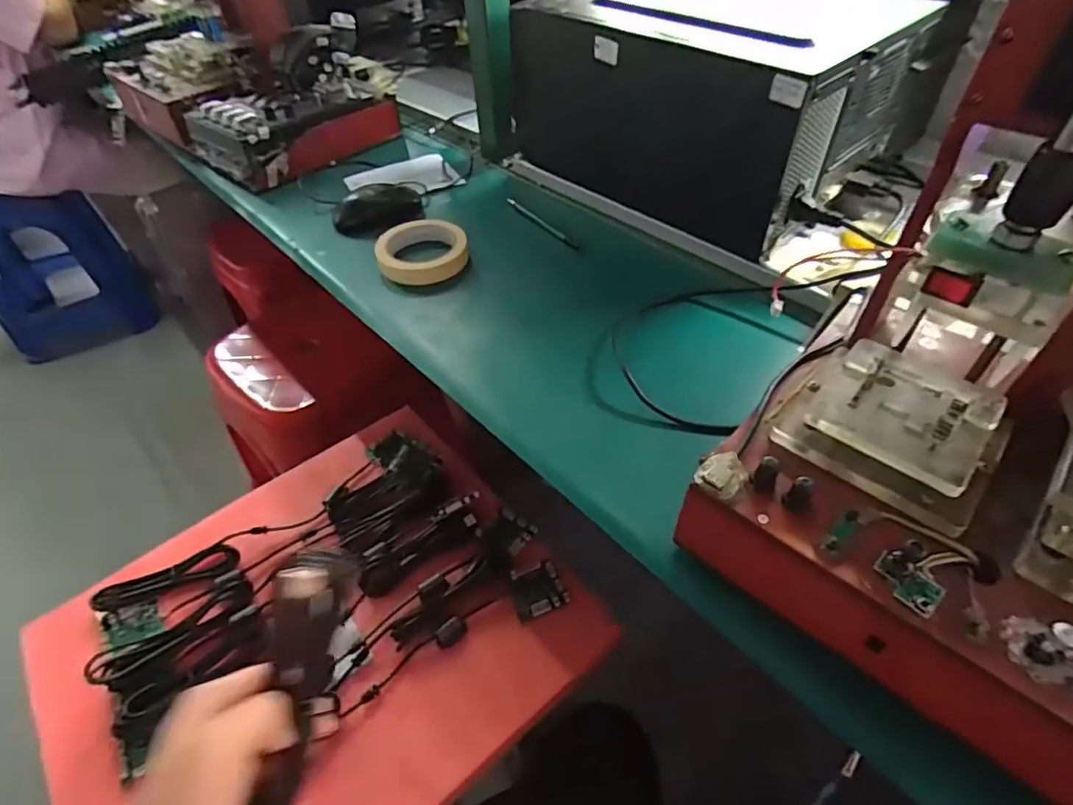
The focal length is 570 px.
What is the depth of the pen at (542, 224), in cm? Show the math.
Edges: (505, 199), (579, 249)
Actual size across the view ≈ 10.9 cm
Size in the image = √((579 − 505)² + (249 − 199)²) = 89 px
Depth = focal length × actual size / size in the image = 570 × 10.9 / 89 = 69.8 cm
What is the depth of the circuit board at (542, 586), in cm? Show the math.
Edges: (513, 604), (564, 584)
Actual size across the view ≈ 6.1 cm
Size in the image = √((564 − 513)² + (604 − 584)²) = 55 px
Depth = focal length × actual size / size in the image = 570 × 6.1 / 55 = 63.2 cm
